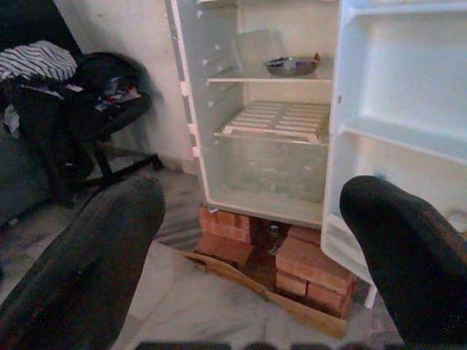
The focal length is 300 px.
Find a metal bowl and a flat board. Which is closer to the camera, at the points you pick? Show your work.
Metal bowl: at (292, 67), depth ~ 78.3 cm
Flat board: at (249, 281), depth ~ 95.8 cm
Compare the depths: 78.3 < 95.8
Closer to the camera: metal bowl
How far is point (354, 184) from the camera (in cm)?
9.8
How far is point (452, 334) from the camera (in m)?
0.060
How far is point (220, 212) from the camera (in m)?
1.046
